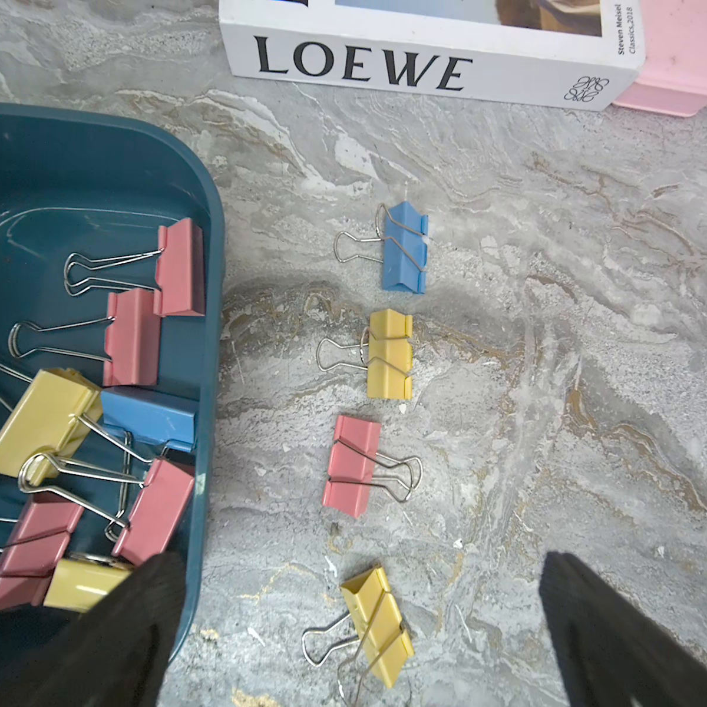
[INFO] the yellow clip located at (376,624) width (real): 1.2in
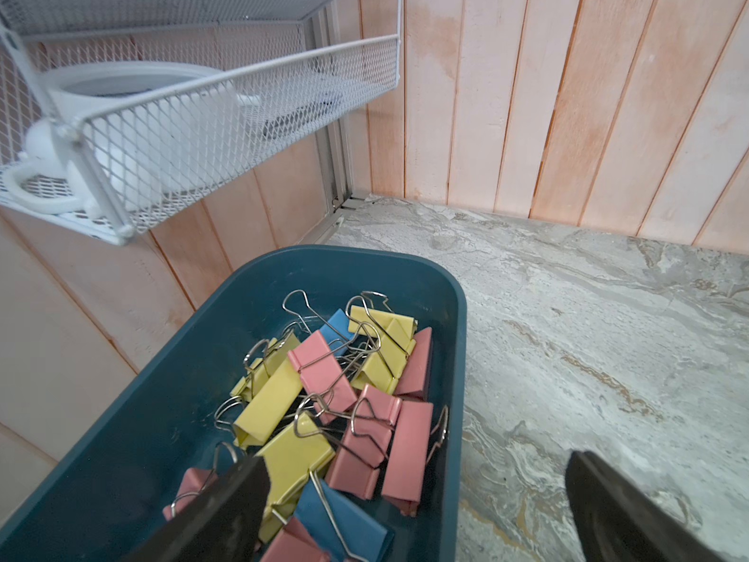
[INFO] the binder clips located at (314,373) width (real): 1.1in
